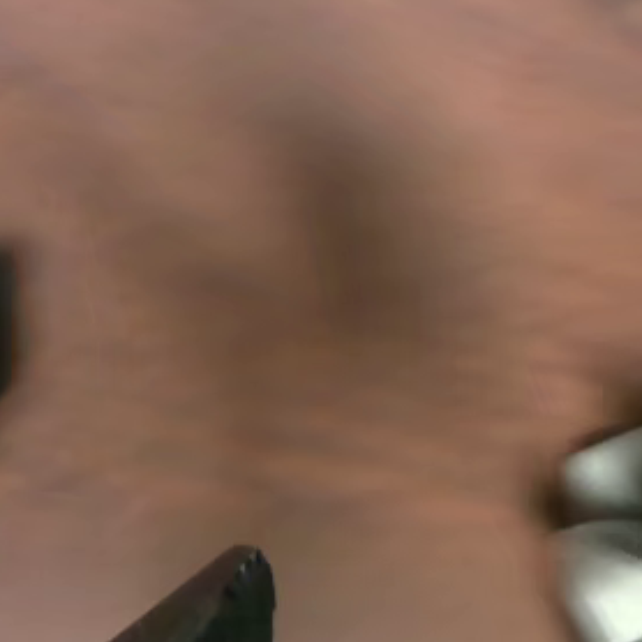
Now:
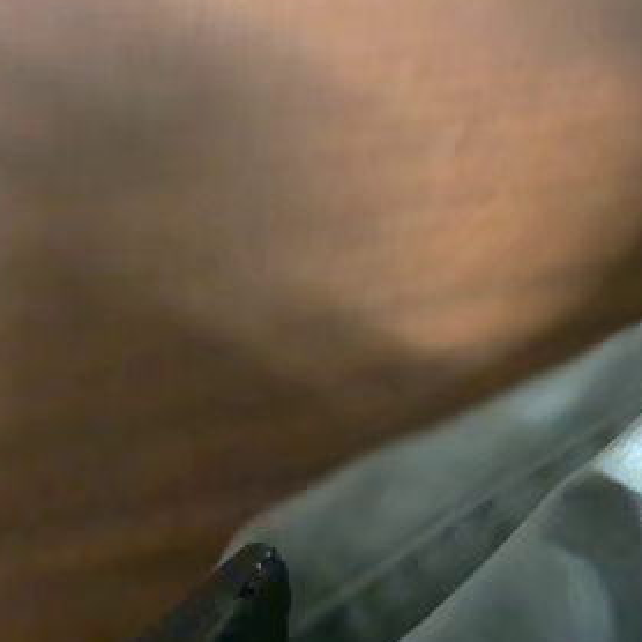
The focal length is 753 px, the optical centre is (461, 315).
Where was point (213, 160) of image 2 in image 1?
out of view
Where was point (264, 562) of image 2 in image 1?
on the gripper
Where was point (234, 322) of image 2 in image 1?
out of view
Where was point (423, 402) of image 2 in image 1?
out of view
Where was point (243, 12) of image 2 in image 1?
out of view
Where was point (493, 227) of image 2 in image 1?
out of view
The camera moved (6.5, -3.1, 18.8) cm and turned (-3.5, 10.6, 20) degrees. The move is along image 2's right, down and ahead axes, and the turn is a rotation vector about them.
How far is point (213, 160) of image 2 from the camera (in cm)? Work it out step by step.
Match in image 1: out of view, so can't triangulate
Depth by eye ~ 14.4 cm
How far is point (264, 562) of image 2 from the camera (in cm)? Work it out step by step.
Match in image 1: it moves with the camera, so can't triangulate
Depth by eye ~ 8.7 cm
